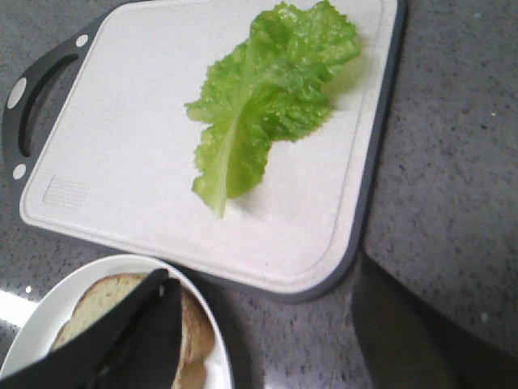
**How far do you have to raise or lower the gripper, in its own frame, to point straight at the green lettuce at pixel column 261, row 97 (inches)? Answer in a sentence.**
In the tool frame, the vertical correction needed to align with the green lettuce at pixel column 261, row 97 is 1.2in up.

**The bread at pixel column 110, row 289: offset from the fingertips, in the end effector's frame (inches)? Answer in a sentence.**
The hand-frame displacement from the fingertips to the bread at pixel column 110, row 289 is 3.7in left, 3.0in down and 4.4in forward.

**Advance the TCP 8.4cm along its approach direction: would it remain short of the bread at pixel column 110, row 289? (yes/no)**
yes

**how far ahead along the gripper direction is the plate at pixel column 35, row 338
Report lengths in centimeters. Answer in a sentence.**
For the fingertips to be even with the plate at pixel column 35, row 338, the arm must advance 13.1cm.

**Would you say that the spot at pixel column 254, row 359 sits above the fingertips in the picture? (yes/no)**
No.

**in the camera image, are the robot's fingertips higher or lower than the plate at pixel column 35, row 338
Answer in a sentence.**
In the camera image, the robot's fingertips appear higher than the plate at pixel column 35, row 338.

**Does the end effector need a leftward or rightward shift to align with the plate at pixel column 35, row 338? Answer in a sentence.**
For alignment with the plate at pixel column 35, row 338, the direction of travel is left.

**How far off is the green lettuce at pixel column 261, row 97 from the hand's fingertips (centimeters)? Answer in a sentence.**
Measured at the fingertips, my distance to the green lettuce at pixel column 261, row 97 is 18.5cm.

